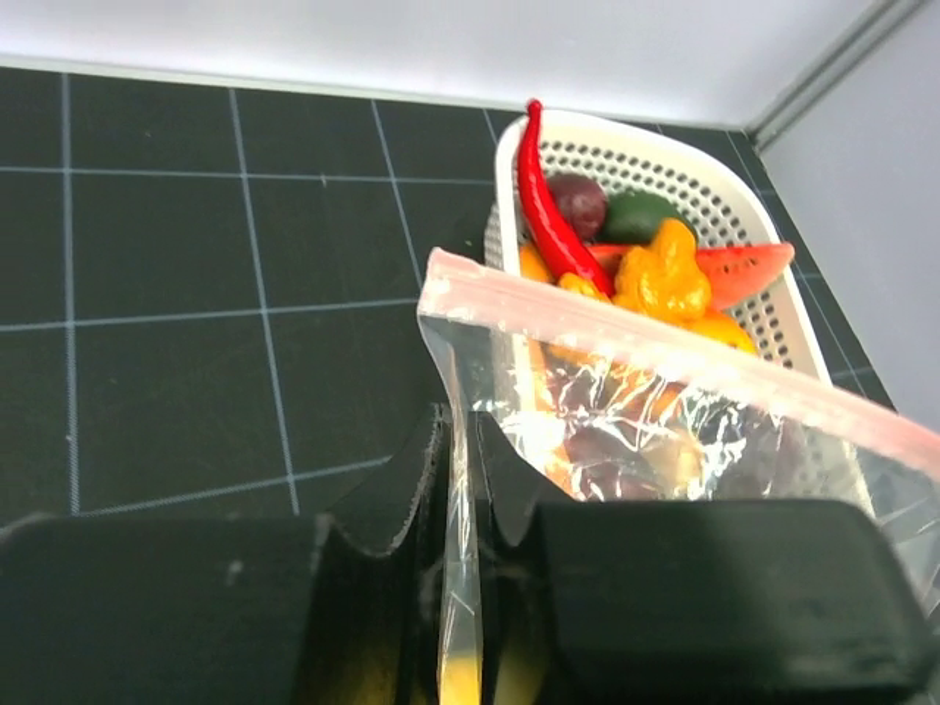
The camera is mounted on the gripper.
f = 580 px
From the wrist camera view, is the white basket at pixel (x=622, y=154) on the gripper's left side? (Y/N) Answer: N
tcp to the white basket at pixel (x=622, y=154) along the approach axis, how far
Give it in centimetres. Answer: ~32.8 cm
